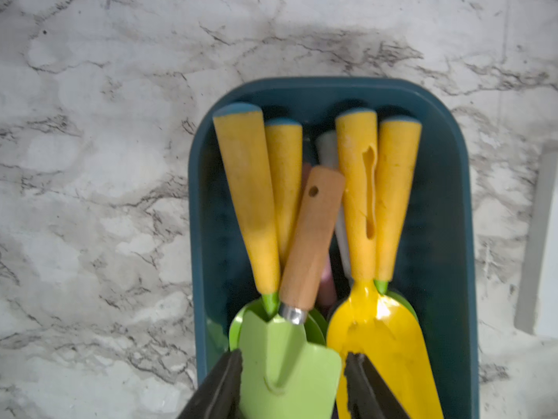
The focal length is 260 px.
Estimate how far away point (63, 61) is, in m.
0.19
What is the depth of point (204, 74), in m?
0.20
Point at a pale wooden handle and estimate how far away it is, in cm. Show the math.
Position in the image: (326, 182)
Endpoints: (294, 233), (330, 242)
Size in the image = sqrt((330 - 294)^2 + (242 - 233)^2) = 37 px
True size ≈ 2.2 cm
Distance = focal length * true size / size in the image = 260 * 2.2 / 37 = 15.5 cm
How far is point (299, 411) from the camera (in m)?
0.16
